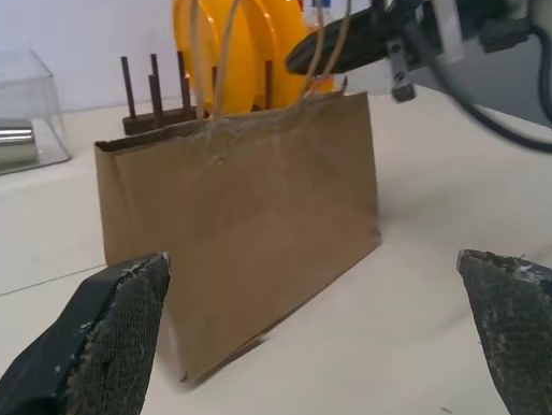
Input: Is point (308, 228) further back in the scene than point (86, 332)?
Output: yes
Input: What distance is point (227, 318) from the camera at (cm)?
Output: approx. 24 cm
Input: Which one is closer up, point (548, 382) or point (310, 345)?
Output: point (548, 382)
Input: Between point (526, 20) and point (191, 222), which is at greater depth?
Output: point (526, 20)
